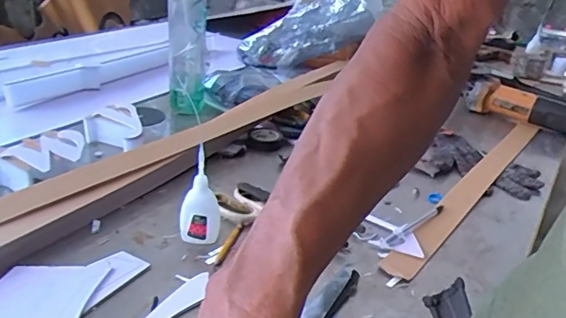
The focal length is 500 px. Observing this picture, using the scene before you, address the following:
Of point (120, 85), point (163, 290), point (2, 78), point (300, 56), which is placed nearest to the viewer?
point (163, 290)

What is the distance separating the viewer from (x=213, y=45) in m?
1.334

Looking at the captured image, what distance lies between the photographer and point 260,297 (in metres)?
0.247

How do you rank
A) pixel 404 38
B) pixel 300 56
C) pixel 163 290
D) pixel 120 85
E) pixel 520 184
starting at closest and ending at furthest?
pixel 404 38 < pixel 163 290 < pixel 520 184 < pixel 120 85 < pixel 300 56

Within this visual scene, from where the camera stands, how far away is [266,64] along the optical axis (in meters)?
1.209

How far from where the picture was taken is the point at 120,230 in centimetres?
58.3

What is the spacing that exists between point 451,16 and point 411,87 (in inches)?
2.00

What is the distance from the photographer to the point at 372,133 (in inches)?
11.96

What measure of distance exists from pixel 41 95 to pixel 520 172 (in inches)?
32.35

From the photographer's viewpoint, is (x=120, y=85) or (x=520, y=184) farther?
(x=120, y=85)

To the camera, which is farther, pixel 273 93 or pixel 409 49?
pixel 273 93

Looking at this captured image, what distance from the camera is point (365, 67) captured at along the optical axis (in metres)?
0.325

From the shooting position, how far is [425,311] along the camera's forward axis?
0.505m

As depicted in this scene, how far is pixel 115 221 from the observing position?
60.1 centimetres

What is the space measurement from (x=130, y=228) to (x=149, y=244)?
41 millimetres

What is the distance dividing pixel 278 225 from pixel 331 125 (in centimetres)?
7.2

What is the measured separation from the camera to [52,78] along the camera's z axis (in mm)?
895

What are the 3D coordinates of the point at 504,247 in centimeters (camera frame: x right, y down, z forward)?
(27.6, 11.0, 62.5)

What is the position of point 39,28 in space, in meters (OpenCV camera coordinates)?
(-0.915, -0.492, 1.894)

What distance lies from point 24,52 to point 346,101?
1.075m

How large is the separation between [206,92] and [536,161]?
60.7 centimetres

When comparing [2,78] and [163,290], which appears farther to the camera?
[2,78]

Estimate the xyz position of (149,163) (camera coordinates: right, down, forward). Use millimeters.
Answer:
(-175, 6, 663)
